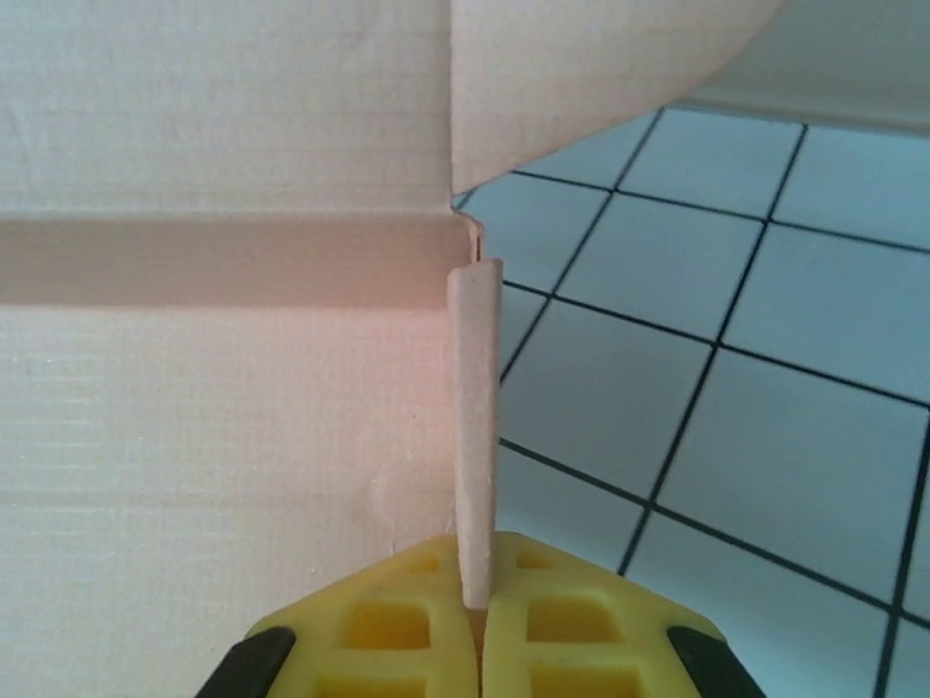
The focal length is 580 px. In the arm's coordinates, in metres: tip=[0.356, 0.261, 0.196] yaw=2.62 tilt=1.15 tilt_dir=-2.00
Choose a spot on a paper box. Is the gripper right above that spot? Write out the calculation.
Paper box: pixel (250, 294)
Going straight down, the gripper lands: below the image
Error right in the image ≈ -0.037 m
Error up in the image ≈ 0.046 m
Image right, in the arm's axes = (cos(yaw), sin(yaw)) = (cos(2.62), sin(2.62)) = (-0.867, 0.498)
Image up, in the arm's axes = (-sin(yaw), cos(yaw)) = (-0.498, -0.867)
Move = error right × image right + error up × image up = -0.037 × (-0.867, 0.498) + 0.046 × (-0.498, -0.867) = (0.009, -0.058) m
Goal = tip + move = (0.356, 0.261) + (0.009, -0.058) = (0.365, 0.203) m
Distance to move = √(0.009² + (-0.058)²) = 0.059 m
Lined up (within 0.02 m)? 0.059 ≥ 0.02, so no
